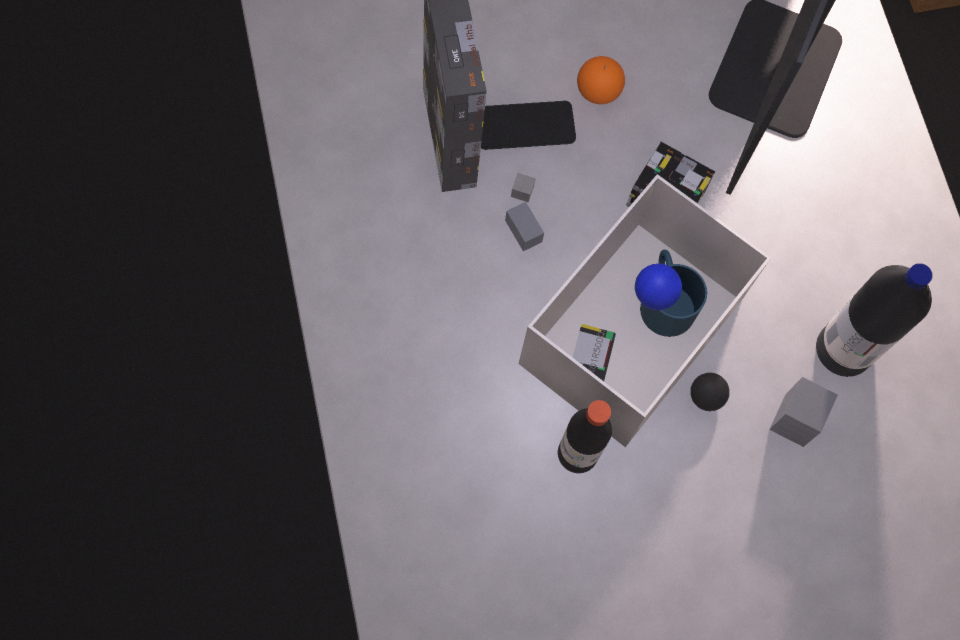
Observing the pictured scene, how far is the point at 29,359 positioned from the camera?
2.55 m

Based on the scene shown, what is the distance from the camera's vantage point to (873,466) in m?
1.88

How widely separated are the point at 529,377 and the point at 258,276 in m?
0.91

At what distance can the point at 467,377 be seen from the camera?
1.90 m

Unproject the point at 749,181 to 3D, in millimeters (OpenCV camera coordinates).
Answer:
(426, -219, 2026)

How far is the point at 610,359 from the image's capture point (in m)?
1.91

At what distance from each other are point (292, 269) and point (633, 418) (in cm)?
56.9

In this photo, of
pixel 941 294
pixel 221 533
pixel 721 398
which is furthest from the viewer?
pixel 221 533

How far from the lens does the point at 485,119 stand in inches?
79.97

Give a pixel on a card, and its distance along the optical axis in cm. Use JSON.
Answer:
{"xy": [594, 349], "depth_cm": 191.7}

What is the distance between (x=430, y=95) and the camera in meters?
1.94

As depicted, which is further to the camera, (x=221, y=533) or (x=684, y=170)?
(x=221, y=533)

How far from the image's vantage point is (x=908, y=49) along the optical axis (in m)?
2.88

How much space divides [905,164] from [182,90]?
4.981ft

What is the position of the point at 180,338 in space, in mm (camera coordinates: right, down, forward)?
(-601, 37, 2576)

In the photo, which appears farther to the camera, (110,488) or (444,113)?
(110,488)

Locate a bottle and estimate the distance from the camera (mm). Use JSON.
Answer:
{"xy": [875, 319], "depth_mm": 1721}

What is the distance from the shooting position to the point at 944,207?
6.651ft

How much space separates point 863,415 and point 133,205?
1.54 metres
